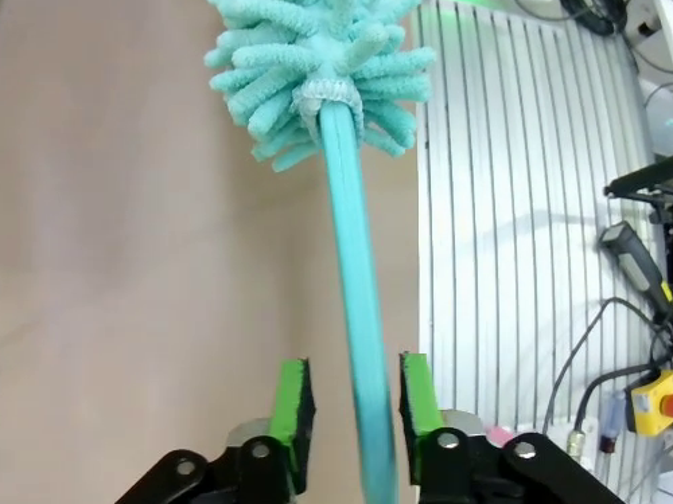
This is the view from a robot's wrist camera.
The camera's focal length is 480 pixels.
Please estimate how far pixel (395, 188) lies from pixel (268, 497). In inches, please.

~14 in

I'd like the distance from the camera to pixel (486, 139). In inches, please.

~24 in

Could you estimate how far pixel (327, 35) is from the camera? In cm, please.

~14 cm

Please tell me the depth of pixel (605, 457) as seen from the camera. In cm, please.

~59 cm

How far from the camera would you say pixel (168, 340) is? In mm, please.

~352 mm

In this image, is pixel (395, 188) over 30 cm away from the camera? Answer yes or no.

yes

